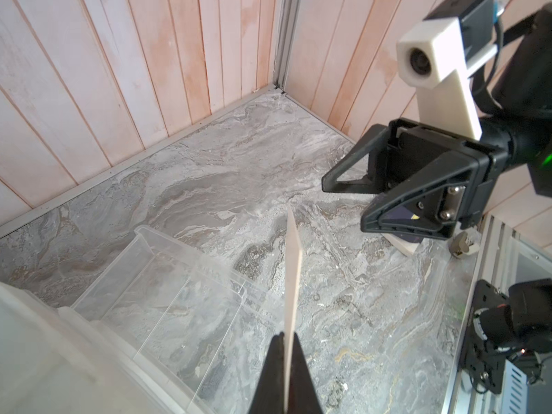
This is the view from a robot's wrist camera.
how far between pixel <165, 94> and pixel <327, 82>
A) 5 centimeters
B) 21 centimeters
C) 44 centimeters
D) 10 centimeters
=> C) 44 centimeters
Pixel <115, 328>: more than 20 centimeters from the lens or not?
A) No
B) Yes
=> B) Yes
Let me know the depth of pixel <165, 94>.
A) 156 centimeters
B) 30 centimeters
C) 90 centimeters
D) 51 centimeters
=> D) 51 centimeters
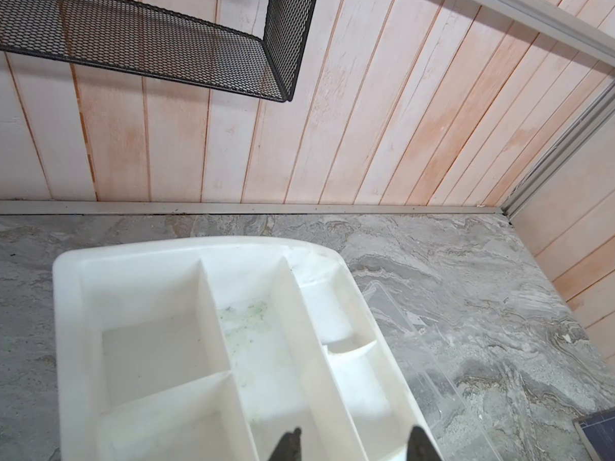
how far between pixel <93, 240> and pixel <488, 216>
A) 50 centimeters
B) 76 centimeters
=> B) 76 centimeters
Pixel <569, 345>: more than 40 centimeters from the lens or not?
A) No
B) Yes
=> B) Yes
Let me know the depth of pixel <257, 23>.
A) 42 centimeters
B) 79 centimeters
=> A) 42 centimeters
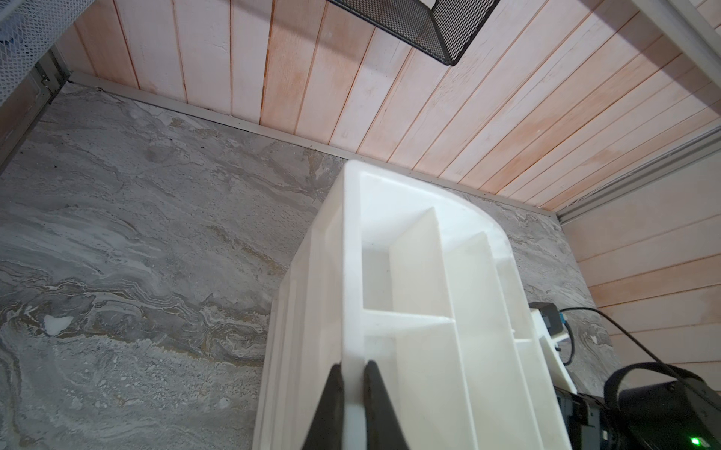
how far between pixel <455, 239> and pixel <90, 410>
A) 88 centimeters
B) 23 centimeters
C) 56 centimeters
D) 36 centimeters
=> D) 36 centimeters
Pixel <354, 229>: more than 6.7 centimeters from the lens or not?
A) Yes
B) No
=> A) Yes
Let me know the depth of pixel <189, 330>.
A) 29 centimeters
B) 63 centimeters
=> A) 29 centimeters
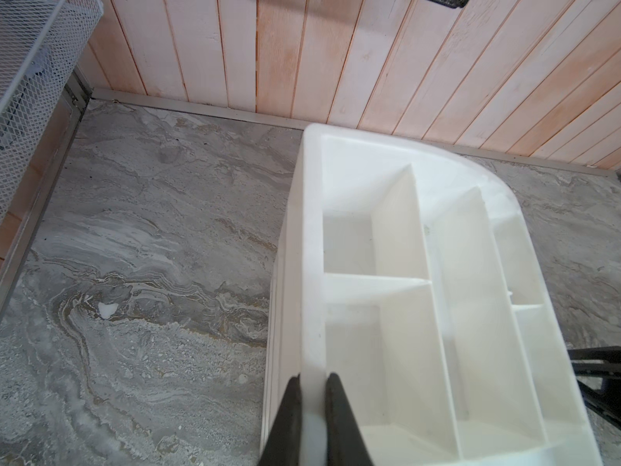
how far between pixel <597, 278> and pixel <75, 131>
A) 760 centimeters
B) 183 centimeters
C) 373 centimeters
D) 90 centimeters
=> D) 90 centimeters
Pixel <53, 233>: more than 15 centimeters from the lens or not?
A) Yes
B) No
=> A) Yes
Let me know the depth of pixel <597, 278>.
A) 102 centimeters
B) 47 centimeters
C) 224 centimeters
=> B) 47 centimeters
